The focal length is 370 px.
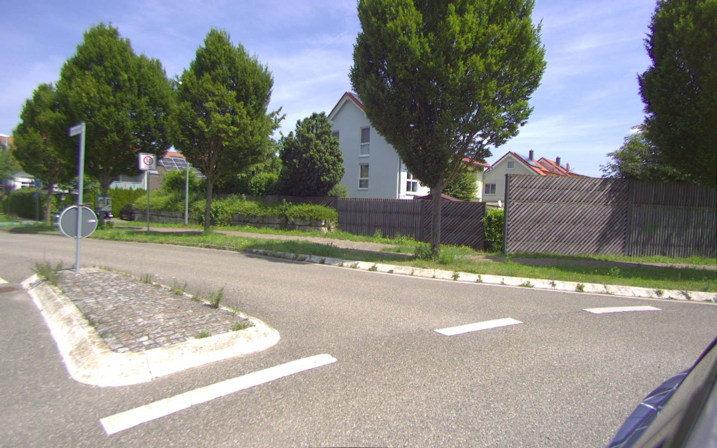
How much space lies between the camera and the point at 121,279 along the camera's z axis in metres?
6.38

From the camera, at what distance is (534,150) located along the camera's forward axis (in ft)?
147

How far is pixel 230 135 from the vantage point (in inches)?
577

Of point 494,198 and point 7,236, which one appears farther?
point 494,198

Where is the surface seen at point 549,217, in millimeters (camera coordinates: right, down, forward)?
(7280, -63, 13759)

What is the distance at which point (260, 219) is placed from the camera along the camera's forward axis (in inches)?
833

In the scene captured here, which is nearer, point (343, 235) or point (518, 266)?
point (518, 266)

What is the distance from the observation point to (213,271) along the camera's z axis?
27.2 feet

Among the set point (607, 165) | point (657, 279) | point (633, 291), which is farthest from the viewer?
point (607, 165)

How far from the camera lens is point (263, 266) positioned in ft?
30.3

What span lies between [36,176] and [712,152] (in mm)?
31899

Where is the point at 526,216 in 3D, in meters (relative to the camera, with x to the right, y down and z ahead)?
(6.35, -0.11, 13.65)

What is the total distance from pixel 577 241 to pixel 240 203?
17639 mm

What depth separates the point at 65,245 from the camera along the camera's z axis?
12537mm

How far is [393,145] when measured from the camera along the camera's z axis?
11.0 metres

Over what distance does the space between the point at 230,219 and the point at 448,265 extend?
1642 centimetres

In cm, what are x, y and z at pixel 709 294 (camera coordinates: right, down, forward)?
(747, 150, 778)

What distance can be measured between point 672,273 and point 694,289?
7.89 feet

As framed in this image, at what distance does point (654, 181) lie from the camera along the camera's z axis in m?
14.1

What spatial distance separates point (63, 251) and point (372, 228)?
13.0 meters

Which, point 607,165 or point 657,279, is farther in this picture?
point 607,165

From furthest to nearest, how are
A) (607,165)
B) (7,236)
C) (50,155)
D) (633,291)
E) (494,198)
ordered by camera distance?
(494,198), (50,155), (7,236), (607,165), (633,291)

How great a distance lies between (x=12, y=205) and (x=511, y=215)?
154 feet
